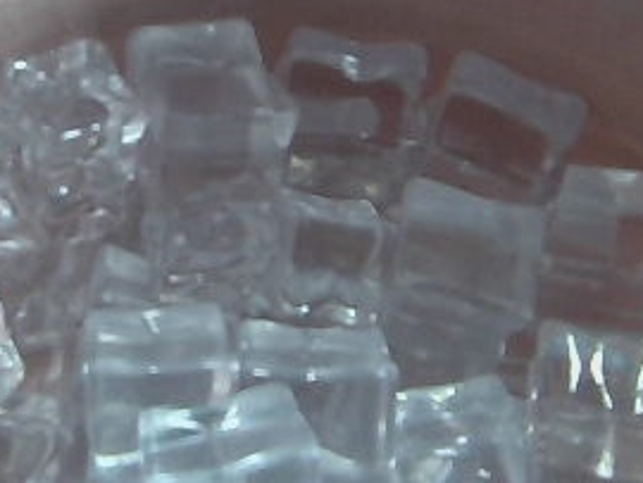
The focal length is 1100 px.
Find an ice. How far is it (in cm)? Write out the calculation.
Pixel: (503, 132)
Endpoints: (435, 107), (564, 163)
Apparent span = √((564 - 435)² + (163 - 107)²) = 141 px
True span ≈ 2.3 cm
Depth = focal length · true span / apparent span = 1100 · 2.3 / 141 = 17.9 cm
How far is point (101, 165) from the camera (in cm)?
17.2
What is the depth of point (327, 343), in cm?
17.9
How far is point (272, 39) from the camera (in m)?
0.174
